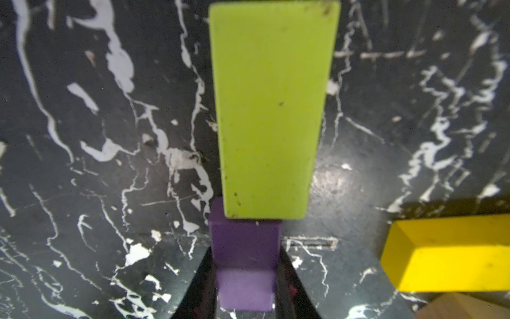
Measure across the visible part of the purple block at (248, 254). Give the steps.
True size ≈ 3.0 cm
Opposite edges: (212, 253), (279, 256)
Size in the image = √((279 - 212)² + (256 - 253)²) = 67 px
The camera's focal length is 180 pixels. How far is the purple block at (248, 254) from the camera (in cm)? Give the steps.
Depth = focal length · true size / size in the image = 180 · 3.0 / 67 = 8.1 cm
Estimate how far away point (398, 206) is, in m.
0.08
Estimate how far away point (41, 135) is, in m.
0.07
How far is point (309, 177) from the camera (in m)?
0.06
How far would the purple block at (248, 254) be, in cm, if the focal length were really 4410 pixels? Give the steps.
Depth = focal length · true size / size in the image = 4410 · 3.0 / 67 = 197.5 cm
